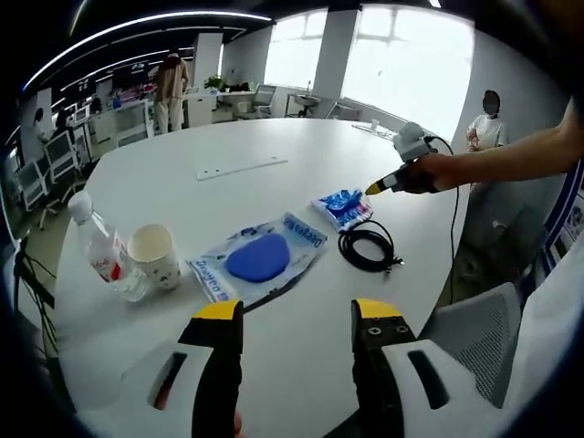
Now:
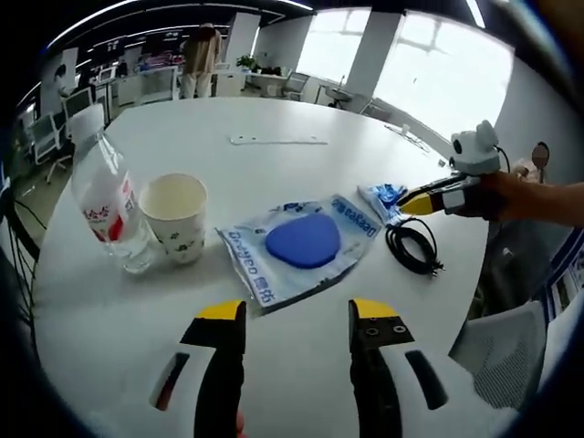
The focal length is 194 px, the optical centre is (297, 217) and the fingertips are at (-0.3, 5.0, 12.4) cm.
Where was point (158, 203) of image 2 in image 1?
[141, 249]
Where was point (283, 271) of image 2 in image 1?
[240, 286]
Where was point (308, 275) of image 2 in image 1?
[261, 287]
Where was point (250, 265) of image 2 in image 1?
[213, 284]
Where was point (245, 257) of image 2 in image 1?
[209, 279]
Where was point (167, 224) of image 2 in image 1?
[149, 264]
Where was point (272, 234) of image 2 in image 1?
[230, 258]
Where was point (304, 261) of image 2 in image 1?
[257, 276]
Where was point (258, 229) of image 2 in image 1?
[219, 255]
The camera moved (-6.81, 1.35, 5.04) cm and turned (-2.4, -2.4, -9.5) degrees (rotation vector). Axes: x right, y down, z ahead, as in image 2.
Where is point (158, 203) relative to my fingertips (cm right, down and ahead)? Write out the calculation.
Match in image 1: (141, 249)
Lens distortion: too large to triangulate
Depth ≈ 16.2 cm
Right of the camera ≈ -14.5 cm
Down from the camera ≈ -1.5 cm
From the fingertips = (right, down, depth) - fingertips = (-14.5, -1.5, 16.2) - (-0.3, 5.0, 12.4) = (-14.2, -6.5, 3.8) cm
If I closed now, would that point be between the fingertips? no
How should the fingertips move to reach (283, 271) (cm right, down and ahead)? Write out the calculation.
Match in image 1: (240, 286)
Lens distortion: too large to triangulate
Depth ≈ 21.0 cm
Right of the camera ≈ -1.6 cm
Down from the camera ≈ 6.0 cm
From the fingertips = (right, down, depth) - fingertips = (-1.6, 6.0, 21.0) - (-0.3, 5.0, 12.4) = (-1.3, 1.0, 8.6) cm
If I closed now, would that point be between the fingertips? no
